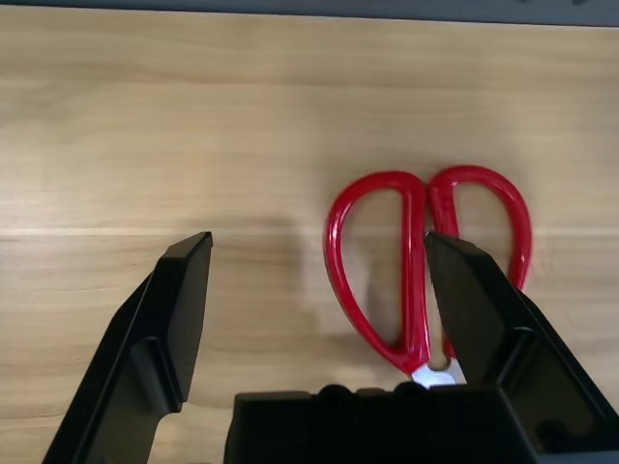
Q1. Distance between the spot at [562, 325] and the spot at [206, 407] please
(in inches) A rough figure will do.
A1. 6 inches

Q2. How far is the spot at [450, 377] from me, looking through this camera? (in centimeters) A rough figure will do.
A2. 17 centimeters

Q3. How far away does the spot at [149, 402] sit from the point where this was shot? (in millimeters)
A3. 80 millimeters

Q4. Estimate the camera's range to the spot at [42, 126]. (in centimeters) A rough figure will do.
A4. 18 centimeters

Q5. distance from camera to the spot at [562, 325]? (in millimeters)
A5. 162 millimeters

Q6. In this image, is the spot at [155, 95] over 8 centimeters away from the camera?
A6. yes

